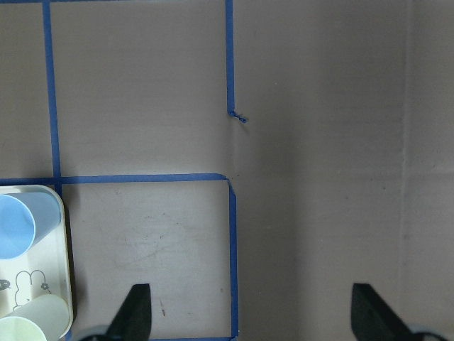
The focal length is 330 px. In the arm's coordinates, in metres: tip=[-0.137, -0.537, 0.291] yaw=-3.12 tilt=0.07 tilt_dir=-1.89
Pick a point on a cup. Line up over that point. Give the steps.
Cup: at (18, 218)
Going straight down, the gripper lands at: (234, 203)
Error right in the image ≈ -0.293 m
Error up in the image ≈ -0.013 m
Image right, in the arm's axes = (cos(yaw), sin(yaw)) = (cos(-3.12), sin(-3.12)) = (-1.000, -0.022)
Image up, in the arm's axes = (-sin(yaw), cos(yaw)) = (0.022, -1.000)
Move = error right × image right + error up × image up = -0.293 × (-1.000, -0.022) + (-0.013) × (0.022, -1.000) = (0.293, 0.019) m
Target = tip + move = (-0.137, -0.537) + (0.293, 0.019) = (0.156, -0.518) m
Distance to move = √(0.293² + 0.019²) = 0.294 m
Lined up before the move (within 0.02 m)? 0.294 ≥ 0.02, so no
